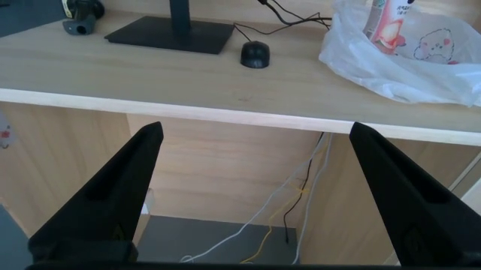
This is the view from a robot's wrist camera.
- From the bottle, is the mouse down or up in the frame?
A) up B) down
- B) down
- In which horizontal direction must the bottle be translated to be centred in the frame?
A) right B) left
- B) left
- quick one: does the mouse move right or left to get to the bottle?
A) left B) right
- B) right
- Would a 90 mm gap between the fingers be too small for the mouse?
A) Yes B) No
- B) No
